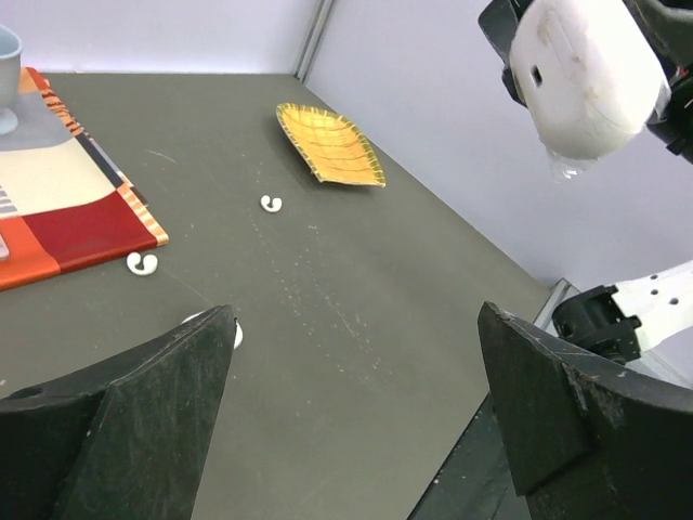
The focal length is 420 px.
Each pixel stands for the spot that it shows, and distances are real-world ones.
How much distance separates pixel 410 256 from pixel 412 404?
25.0cm

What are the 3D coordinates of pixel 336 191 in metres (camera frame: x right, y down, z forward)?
(-0.025, -0.111, 0.677)

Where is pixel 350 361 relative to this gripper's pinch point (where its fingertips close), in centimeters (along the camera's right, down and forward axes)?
(-0.3, 8.9, 30.5)

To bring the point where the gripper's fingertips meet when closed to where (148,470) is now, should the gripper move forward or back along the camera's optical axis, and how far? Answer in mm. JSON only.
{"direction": "back", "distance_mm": 58}

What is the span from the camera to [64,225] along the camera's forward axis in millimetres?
413

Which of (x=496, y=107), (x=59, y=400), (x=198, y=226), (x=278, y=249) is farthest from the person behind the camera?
(x=496, y=107)

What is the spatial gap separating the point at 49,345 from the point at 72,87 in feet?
1.36

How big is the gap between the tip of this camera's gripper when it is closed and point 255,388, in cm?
27.2

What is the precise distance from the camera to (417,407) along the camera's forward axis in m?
0.45

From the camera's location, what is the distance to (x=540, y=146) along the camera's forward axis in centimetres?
74.0

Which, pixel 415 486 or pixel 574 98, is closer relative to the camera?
pixel 574 98

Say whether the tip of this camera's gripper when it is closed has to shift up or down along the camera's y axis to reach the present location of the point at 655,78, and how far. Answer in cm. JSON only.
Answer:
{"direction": "up", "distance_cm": 7.3}

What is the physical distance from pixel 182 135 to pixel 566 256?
0.69 meters

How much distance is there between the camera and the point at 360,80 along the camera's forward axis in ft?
2.98

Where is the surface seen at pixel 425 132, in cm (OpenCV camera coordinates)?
(14.8, -26.0, 85.8)

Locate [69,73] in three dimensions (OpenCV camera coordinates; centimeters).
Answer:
(-40.4, -26.8, 59.7)

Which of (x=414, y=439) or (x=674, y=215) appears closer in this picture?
(x=414, y=439)

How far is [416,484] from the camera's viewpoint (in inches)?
15.28

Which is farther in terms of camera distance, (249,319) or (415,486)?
(249,319)

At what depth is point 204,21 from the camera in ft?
2.39

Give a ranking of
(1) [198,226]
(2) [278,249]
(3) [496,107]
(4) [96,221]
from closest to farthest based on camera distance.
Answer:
(4) [96,221] → (1) [198,226] → (2) [278,249] → (3) [496,107]

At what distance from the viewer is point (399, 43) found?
832 millimetres

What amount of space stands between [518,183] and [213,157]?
53.8cm

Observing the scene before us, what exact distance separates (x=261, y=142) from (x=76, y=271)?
0.37 meters

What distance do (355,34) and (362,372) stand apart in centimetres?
73.4

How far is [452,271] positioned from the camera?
66.0 cm

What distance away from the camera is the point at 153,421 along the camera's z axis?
9.3 cm
